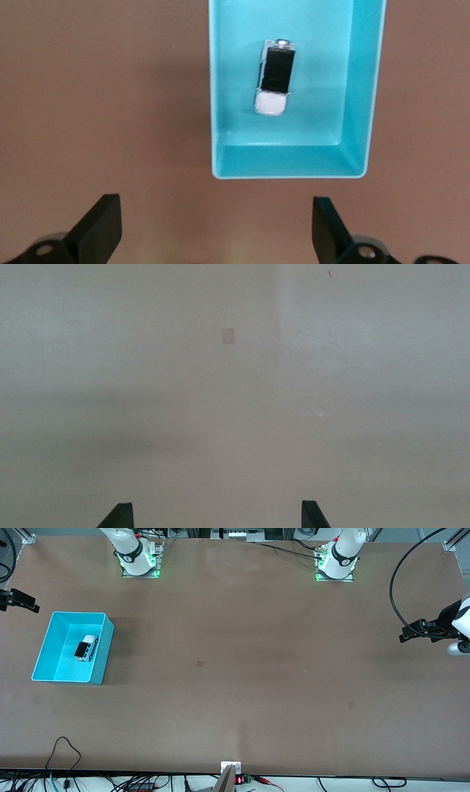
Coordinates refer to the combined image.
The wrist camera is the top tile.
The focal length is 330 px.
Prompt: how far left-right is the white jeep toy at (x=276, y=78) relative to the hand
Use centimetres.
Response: 7 right

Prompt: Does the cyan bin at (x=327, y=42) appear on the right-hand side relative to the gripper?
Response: yes

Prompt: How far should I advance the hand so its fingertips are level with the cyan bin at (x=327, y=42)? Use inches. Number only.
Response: 16

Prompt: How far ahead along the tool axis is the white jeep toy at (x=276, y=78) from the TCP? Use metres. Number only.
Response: 0.36

